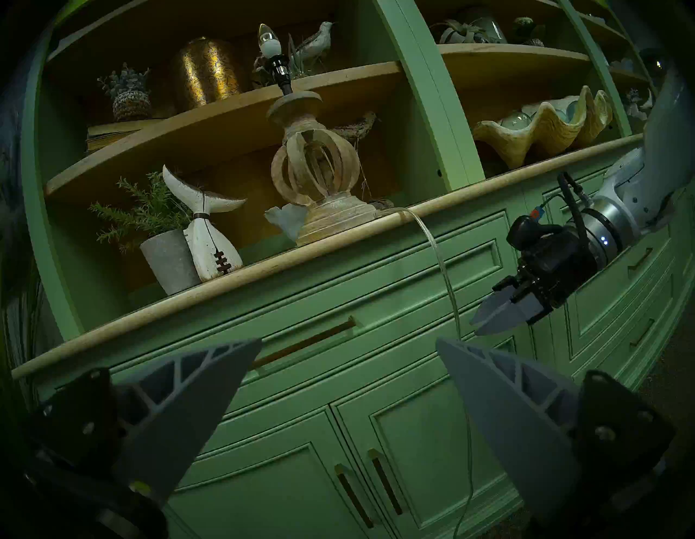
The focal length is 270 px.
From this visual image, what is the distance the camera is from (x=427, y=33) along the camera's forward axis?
20.51 inches

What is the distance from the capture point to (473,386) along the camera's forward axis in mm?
86

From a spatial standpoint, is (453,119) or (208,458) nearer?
(208,458)

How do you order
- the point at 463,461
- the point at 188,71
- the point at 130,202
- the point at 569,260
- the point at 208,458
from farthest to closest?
the point at 130,202, the point at 188,71, the point at 463,461, the point at 208,458, the point at 569,260

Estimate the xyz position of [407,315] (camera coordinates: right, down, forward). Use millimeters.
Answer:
(97, 70, 413)

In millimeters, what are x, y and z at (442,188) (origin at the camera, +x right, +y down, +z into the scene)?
(219, -187, 589)

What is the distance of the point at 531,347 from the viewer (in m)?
0.482

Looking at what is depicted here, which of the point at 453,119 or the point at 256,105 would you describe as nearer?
the point at 256,105

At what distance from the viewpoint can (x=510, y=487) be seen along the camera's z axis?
51.7cm

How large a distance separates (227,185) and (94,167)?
1.124ft

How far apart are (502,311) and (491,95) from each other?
2.971ft

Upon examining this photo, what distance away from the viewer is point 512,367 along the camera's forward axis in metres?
0.076

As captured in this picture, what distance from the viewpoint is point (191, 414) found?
6.9 centimetres

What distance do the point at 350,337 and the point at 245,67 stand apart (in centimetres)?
76.3

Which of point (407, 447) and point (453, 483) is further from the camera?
point (453, 483)

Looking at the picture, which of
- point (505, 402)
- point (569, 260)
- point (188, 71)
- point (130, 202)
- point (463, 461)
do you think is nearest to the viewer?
point (505, 402)

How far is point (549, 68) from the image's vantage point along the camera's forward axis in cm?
72.2

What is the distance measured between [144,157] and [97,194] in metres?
0.171

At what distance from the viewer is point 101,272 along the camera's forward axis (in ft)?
1.868

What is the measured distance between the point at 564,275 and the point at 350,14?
0.824 metres

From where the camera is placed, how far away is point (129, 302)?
2.171 ft

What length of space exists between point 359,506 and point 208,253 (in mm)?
529

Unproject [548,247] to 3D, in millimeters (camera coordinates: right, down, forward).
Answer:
(242, -28, 291)
